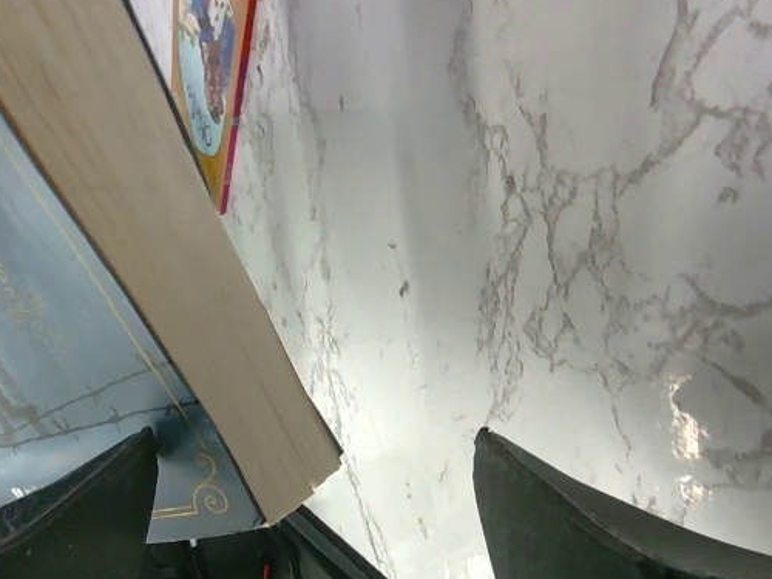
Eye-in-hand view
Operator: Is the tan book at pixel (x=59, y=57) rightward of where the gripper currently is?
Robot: No
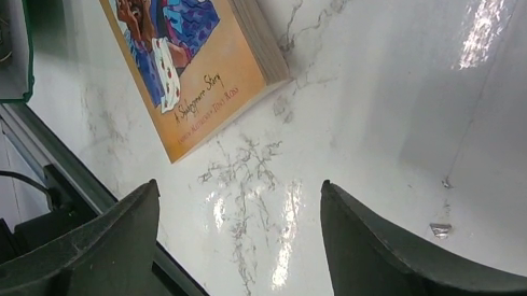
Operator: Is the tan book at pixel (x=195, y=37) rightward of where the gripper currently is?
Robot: No
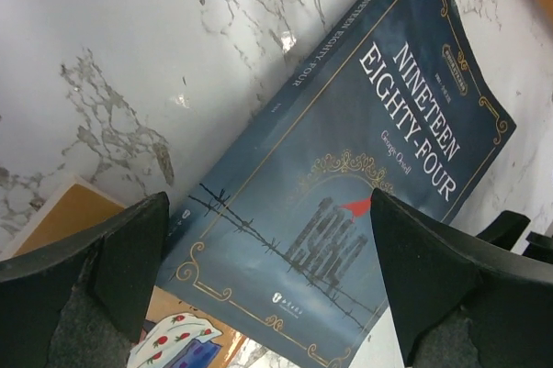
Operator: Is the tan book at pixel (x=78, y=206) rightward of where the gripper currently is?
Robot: No
